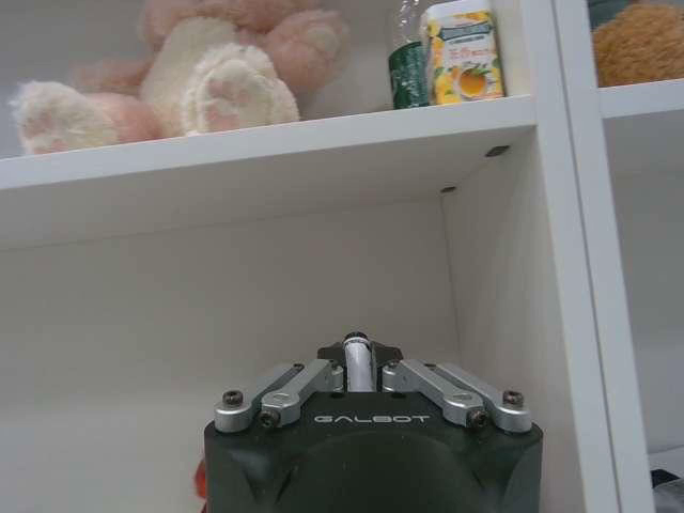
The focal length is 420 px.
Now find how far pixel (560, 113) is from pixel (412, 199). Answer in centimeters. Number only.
22.7
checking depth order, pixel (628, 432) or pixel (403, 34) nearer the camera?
pixel (628, 432)
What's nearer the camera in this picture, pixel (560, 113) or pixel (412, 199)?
pixel (560, 113)
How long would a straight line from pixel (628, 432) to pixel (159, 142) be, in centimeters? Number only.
31.2
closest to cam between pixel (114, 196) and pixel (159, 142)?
pixel (159, 142)
